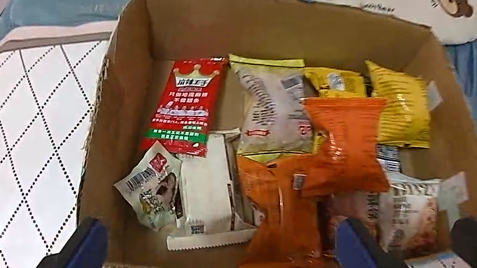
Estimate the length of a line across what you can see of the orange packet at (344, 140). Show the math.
True size ≈ 8.7 cm
Edges: (344, 98), (344, 192)
Apparent size = 192 - 98 = 94 px
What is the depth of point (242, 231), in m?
0.276
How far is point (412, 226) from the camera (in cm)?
26.6
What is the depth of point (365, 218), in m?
0.283
